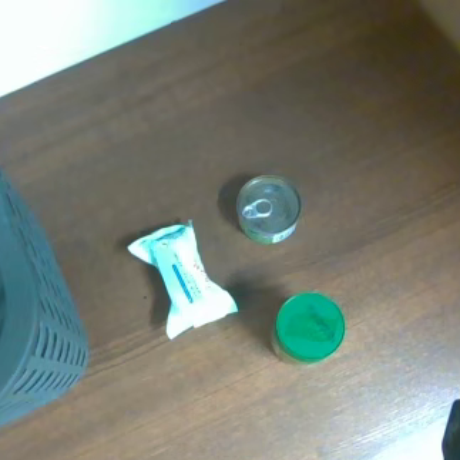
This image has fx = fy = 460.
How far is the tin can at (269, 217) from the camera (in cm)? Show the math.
Physical span ≈ 8.1 cm
Edge pixels: (269, 175), (269, 244)
Span in the image = 244 - 175 = 69 px
Depth = focal length * physical span / span in the image = 460 * 8.1 / 69 = 54.0 cm
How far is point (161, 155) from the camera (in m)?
0.605
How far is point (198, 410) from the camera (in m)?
0.505
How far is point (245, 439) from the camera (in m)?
0.493
